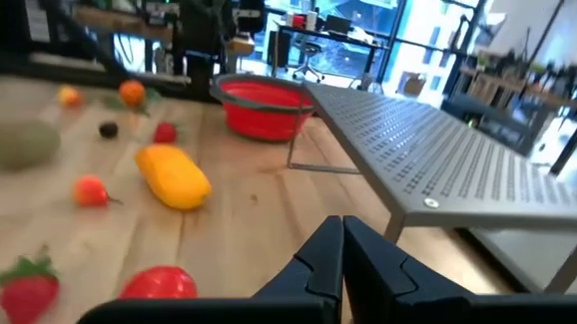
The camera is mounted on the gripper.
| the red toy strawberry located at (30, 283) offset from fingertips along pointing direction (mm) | 85 |
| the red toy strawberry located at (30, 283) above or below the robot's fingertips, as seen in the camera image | below |
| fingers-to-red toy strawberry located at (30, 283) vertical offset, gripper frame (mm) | down 90 |
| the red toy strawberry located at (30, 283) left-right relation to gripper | left |
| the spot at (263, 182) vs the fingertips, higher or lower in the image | higher |
